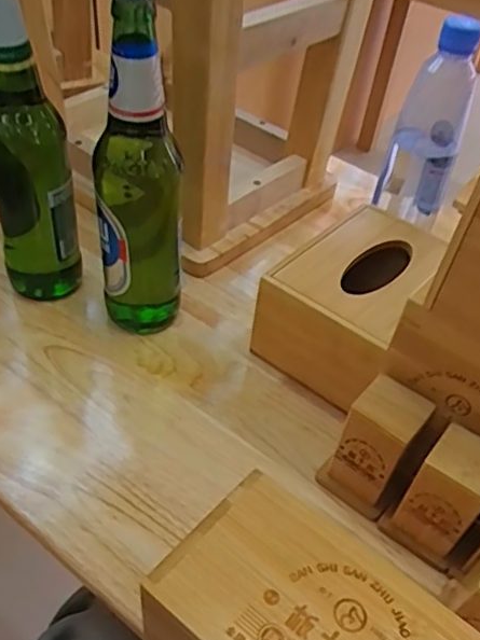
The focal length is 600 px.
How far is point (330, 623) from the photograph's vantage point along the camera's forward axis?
0.251 meters

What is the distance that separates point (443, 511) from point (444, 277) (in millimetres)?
148

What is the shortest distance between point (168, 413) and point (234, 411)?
54 mm

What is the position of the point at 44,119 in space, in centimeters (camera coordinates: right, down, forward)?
(-14.4, -14.7, 45.9)

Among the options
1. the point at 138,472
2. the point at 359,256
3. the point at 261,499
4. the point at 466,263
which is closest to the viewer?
the point at 261,499

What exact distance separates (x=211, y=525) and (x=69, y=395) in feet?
0.791

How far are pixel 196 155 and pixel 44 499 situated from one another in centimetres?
30.9

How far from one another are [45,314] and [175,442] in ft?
0.588

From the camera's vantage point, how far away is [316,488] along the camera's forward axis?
43.9 centimetres

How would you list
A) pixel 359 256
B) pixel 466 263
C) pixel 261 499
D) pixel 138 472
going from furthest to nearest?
pixel 359 256 → pixel 138 472 → pixel 466 263 → pixel 261 499

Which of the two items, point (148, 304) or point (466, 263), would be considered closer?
point (466, 263)

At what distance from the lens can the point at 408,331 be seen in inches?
15.53

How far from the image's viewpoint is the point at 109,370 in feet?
1.661

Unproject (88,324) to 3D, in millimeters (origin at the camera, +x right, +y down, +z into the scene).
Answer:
(-136, 5, 541)

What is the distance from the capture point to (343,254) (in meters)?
0.508

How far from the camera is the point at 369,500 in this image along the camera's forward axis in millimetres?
424

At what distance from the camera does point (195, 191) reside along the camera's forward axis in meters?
0.559

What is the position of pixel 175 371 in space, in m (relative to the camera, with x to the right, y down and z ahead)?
(-0.056, 0.044, 0.512)

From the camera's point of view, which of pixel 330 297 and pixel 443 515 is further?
pixel 330 297

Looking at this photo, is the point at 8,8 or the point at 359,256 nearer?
the point at 8,8

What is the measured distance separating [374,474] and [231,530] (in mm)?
156

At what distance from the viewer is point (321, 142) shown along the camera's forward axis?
68.3cm

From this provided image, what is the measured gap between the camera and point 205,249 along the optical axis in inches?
24.09
